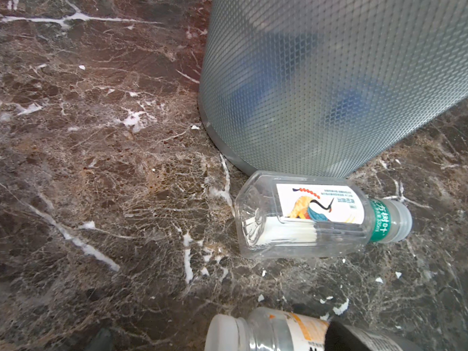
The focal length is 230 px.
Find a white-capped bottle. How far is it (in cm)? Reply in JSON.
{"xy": [302, 215], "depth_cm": 16.9}
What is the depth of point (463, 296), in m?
0.256
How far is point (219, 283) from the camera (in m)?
0.195
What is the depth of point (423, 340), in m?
0.220
